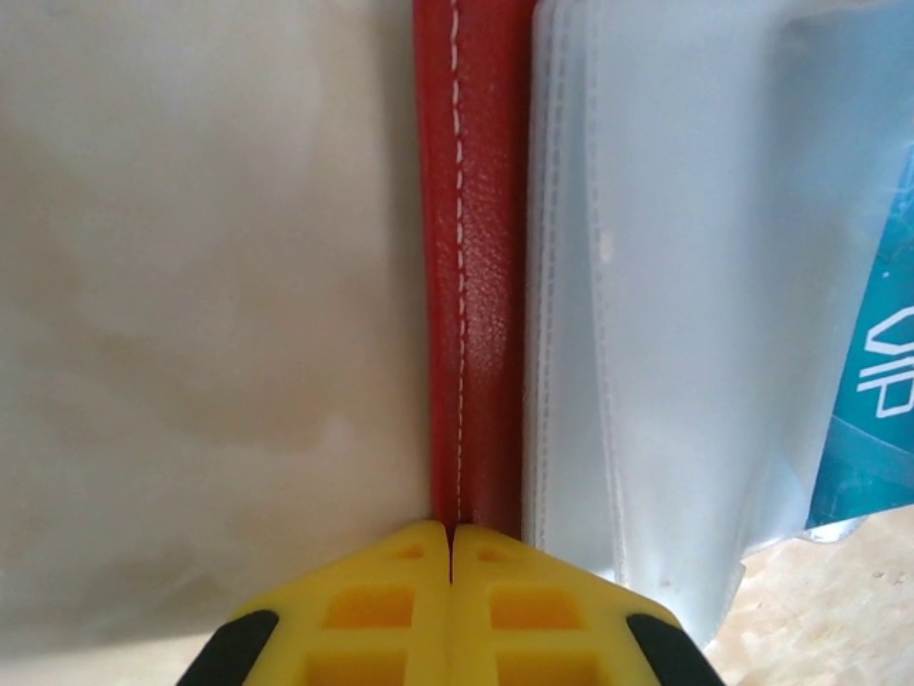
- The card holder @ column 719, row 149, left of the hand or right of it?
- Right.
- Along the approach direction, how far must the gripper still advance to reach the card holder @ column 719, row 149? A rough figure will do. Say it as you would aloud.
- Two centimetres.
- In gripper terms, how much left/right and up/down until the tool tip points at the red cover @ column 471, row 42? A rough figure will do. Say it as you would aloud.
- Zero centimetres to the right; eight centimetres up.
